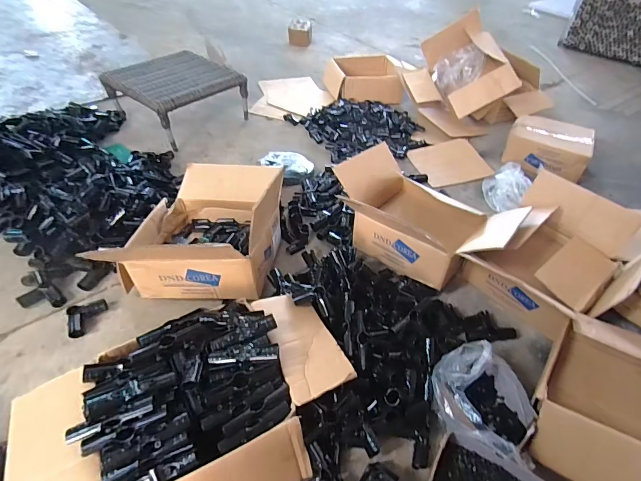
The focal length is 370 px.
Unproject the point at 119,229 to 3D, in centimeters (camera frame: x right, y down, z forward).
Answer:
(-56.2, -3.1, 112.4)

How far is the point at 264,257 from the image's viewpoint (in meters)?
0.999

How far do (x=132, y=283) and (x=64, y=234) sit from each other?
27.1 cm

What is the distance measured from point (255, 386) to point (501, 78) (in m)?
1.745

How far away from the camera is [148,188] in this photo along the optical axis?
1228 millimetres

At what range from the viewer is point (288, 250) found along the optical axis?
118.2 cm

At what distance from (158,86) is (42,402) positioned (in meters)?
1.250

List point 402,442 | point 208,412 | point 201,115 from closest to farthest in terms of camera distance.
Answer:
point 208,412 < point 402,442 < point 201,115

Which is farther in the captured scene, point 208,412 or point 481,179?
point 481,179

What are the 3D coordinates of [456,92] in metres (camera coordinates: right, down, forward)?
(0.713, -0.769, 1.826)

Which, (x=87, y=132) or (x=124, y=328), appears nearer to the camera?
(x=124, y=328)

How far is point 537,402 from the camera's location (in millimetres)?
699

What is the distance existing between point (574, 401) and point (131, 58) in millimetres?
2774

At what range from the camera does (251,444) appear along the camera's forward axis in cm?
66.7

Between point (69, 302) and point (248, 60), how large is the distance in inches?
70.36

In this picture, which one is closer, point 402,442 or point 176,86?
point 402,442

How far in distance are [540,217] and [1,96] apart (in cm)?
242.0

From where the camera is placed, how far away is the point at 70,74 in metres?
2.113

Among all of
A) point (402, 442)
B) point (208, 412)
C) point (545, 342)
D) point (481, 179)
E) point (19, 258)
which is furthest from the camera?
point (481, 179)

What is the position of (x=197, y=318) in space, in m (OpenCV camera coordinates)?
(-0.254, 0.166, 0.816)

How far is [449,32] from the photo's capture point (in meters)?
1.883

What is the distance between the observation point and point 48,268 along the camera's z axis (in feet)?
3.586

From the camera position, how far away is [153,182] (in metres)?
1.289
